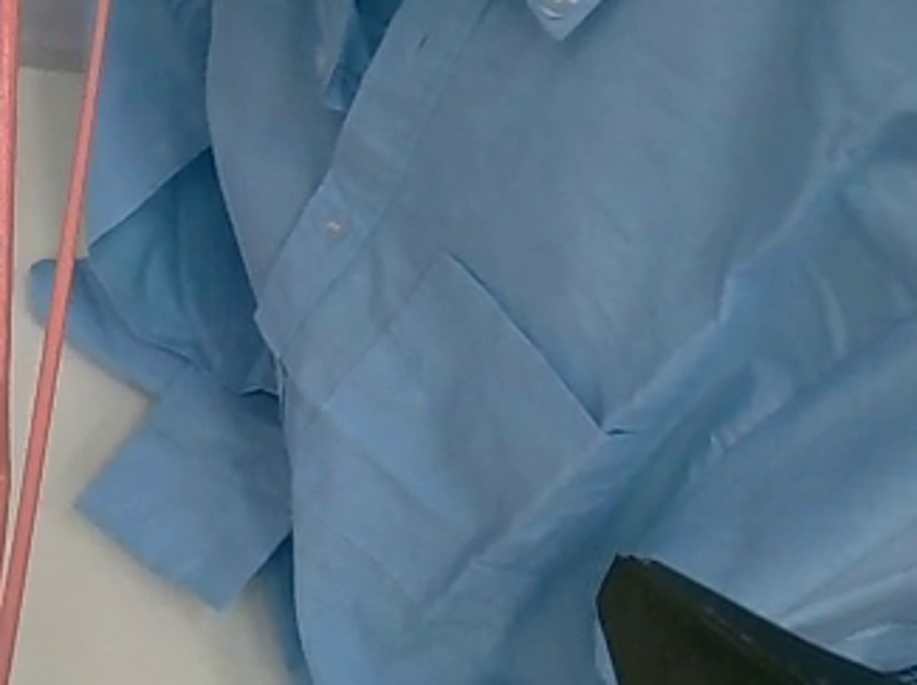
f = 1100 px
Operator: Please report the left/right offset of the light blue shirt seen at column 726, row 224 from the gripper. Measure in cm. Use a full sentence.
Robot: Seen from the wrist camera, the light blue shirt seen at column 726, row 224 is offset from the fingertips by 12.8 cm to the right.
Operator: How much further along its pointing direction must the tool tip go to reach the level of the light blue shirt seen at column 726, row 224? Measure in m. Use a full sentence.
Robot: Only counting the approach direction, the light blue shirt seen at column 726, row 224 is forward of the fingertip plane by 0.186 m.
